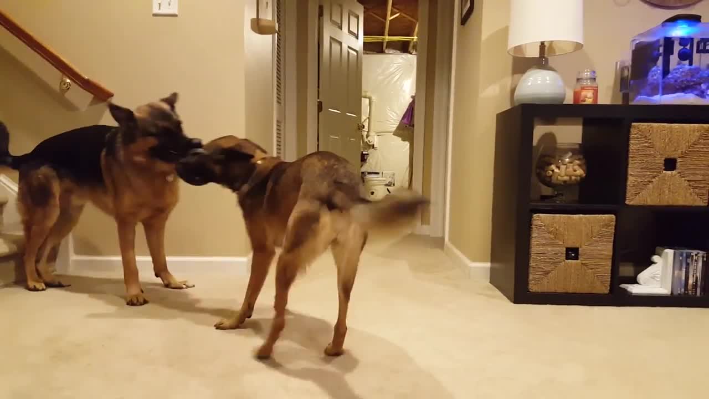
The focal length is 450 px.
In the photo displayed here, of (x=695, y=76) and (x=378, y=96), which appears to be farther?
(x=378, y=96)

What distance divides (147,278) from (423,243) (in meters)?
1.92

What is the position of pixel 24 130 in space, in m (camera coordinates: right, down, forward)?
(-1.59, -0.33, 2.15)

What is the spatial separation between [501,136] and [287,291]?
4.41ft

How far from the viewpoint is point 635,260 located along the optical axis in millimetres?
2223

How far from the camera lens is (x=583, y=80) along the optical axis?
6.49ft

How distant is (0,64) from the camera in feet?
6.99

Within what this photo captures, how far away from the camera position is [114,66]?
2125mm

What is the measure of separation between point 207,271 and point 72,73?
1093 millimetres

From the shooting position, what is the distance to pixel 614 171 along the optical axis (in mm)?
1845

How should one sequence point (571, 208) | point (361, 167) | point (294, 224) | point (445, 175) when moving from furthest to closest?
point (361, 167) > point (445, 175) > point (571, 208) > point (294, 224)

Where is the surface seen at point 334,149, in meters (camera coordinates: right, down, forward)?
(-0.18, -0.45, 3.98)

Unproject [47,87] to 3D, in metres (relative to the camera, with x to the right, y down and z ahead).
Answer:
(-1.47, -0.54, 2.14)

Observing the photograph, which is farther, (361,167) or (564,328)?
(361,167)

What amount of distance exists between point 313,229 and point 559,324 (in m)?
1.01

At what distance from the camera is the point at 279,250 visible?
49.2 inches

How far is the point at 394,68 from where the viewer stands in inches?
268

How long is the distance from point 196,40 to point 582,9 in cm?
177

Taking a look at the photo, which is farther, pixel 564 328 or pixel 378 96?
pixel 378 96

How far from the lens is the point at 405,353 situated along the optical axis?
1.27 metres

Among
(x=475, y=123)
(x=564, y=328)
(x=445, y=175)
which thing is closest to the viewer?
(x=564, y=328)

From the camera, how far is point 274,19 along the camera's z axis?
9.39ft

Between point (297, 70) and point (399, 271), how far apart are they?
6.65ft
